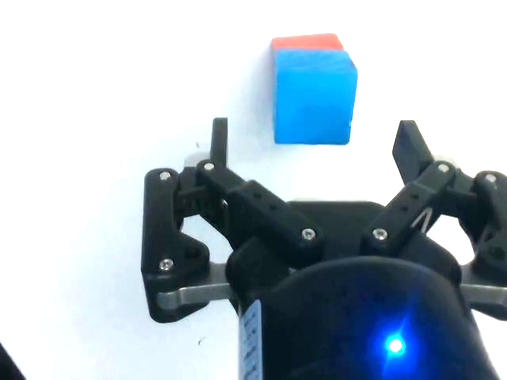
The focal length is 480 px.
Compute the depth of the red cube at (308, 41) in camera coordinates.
35.6 centimetres
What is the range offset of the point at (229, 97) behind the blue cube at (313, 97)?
10.7 centimetres
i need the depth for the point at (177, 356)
56.3 centimetres
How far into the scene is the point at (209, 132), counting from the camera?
41.6 centimetres
